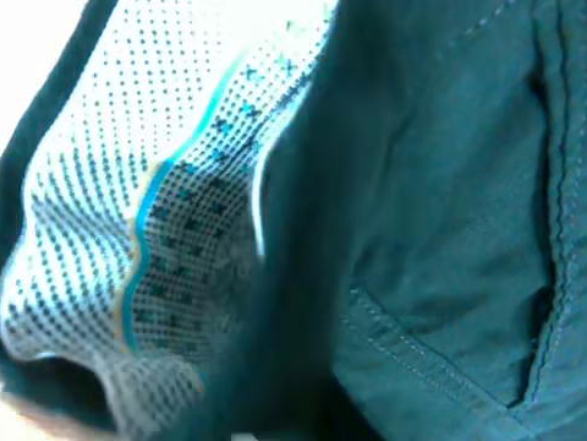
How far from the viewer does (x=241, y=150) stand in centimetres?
9.4

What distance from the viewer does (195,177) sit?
9.2 cm

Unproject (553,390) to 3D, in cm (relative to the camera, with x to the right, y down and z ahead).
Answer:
(11.3, 7.4, 17.7)

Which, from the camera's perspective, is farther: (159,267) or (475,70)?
(475,70)

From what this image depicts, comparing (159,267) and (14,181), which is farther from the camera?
(159,267)

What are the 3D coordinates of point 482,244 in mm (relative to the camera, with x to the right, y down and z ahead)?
(68, 9, 147)

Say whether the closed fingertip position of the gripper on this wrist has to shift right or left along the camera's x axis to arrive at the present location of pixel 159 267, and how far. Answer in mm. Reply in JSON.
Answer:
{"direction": "left", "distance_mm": 27}

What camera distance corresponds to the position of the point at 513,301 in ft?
0.53

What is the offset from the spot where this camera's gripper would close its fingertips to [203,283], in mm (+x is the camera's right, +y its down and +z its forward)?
(-18, -17, 8)

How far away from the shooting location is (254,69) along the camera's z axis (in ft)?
0.28

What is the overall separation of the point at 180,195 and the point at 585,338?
6.96 inches

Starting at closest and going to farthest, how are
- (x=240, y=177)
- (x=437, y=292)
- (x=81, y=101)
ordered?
(x=81, y=101) < (x=240, y=177) < (x=437, y=292)

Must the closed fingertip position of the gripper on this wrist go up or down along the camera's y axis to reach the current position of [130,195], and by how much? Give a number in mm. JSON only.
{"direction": "up", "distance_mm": 40}

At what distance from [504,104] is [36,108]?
13.0cm

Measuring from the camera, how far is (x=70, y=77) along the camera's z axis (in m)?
0.07

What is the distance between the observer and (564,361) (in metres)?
0.17

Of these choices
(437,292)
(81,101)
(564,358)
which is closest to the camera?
(81,101)

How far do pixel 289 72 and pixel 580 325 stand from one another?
0.530 ft

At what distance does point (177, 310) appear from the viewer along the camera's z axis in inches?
4.07

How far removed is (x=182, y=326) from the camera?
0.345ft

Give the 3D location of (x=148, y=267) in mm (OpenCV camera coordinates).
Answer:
(-36, 12, 97)

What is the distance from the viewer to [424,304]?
148 mm

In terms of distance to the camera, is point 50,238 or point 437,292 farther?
point 437,292

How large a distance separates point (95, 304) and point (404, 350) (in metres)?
0.11

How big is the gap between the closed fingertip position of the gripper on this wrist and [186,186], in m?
0.05
